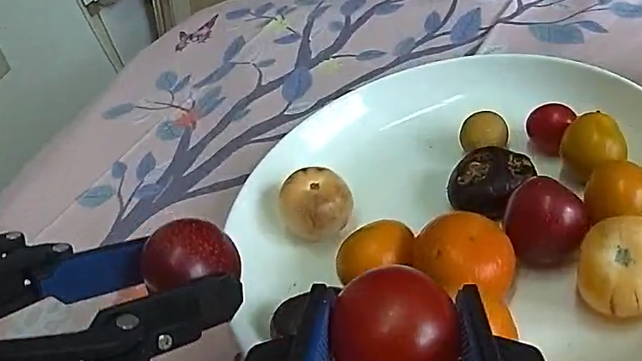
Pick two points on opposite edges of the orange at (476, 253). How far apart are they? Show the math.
True size ~ 4.4 cm
Opposite edges: (413, 246), (515, 258)
Size in the image = sqrt((515 - 413)**2 + (258 - 246)**2) = 103 px
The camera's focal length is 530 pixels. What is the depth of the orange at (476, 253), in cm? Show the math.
Distance from the camera = focal length * true size / size in the image = 530 * 4.4 / 103 = 22.6 cm
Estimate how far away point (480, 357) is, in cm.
9.1
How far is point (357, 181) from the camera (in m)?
0.325
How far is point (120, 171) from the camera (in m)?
0.415
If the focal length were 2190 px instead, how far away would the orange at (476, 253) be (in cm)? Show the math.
Distance from the camera = focal length * true size / size in the image = 2190 * 4.4 / 103 = 93.6 cm
